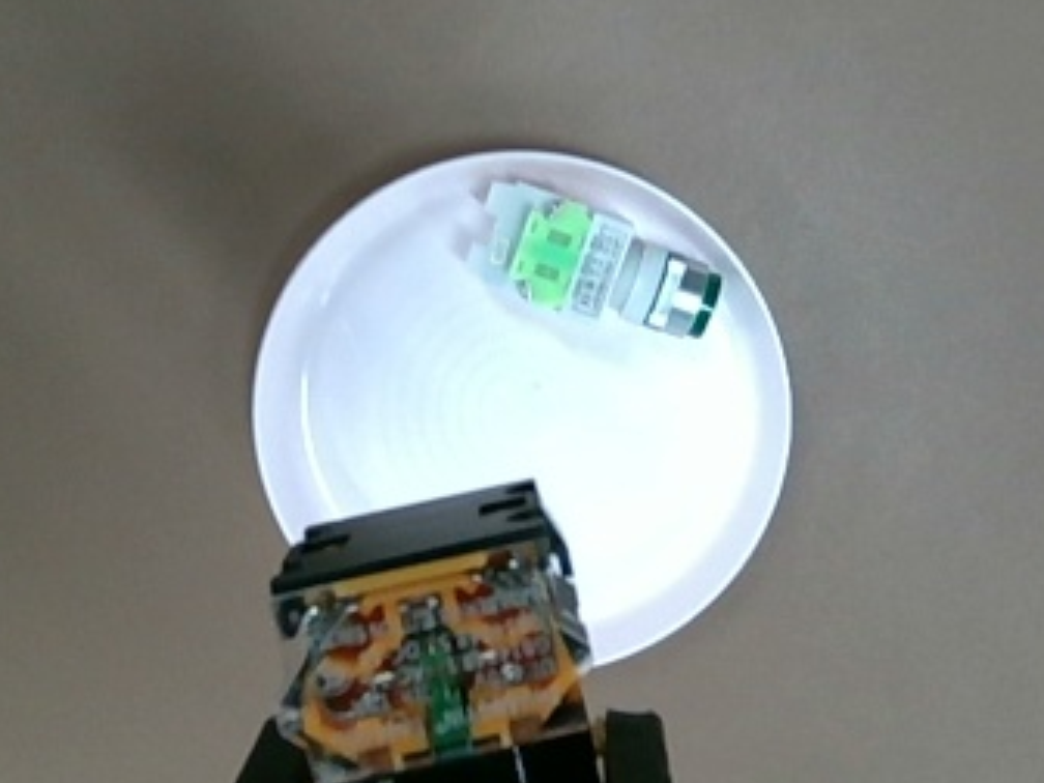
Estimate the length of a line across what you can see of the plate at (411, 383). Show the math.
True size ≈ 18.2 cm
Opposite edges: (286, 287), (780, 483)
Size in the image = √((780 − 286)² + (483 − 287)²) = 531 px
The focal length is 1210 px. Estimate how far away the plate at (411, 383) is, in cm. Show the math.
Distance from the camera = focal length × true size ÷ size in the image = 1210 × 18.2 ÷ 531 = 41.5 cm
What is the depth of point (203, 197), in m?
0.416
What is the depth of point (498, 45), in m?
0.407
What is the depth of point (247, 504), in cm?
43.5
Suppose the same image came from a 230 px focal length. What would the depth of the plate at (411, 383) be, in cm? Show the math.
Distance from the camera = focal length × true size ÷ size in the image = 230 × 18.2 ÷ 531 = 7.9 cm
